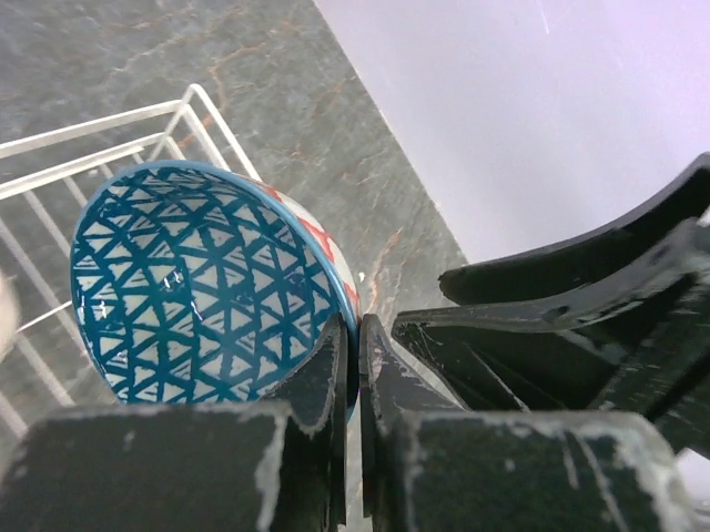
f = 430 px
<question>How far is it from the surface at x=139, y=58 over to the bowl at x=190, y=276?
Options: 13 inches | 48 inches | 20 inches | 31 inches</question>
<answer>13 inches</answer>
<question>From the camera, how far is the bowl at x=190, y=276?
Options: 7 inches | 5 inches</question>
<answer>7 inches</answer>
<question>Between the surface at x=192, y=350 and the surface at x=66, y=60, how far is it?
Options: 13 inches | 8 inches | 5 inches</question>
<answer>13 inches</answer>
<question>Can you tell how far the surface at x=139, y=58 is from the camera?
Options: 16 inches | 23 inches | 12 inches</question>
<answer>16 inches</answer>
